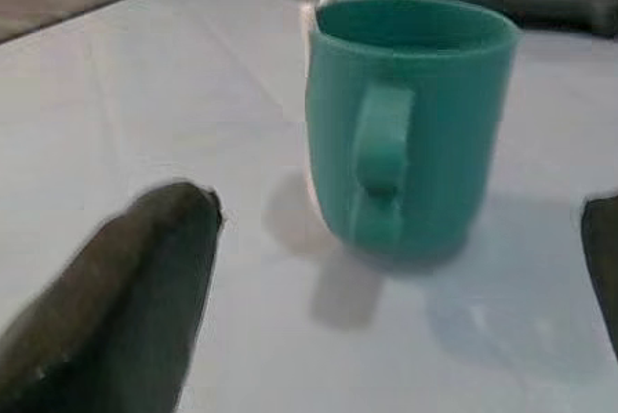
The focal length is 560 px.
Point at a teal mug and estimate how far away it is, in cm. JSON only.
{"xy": [409, 71], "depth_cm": 17.8}
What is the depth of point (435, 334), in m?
0.20
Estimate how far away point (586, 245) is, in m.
0.10
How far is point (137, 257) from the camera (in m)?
0.07
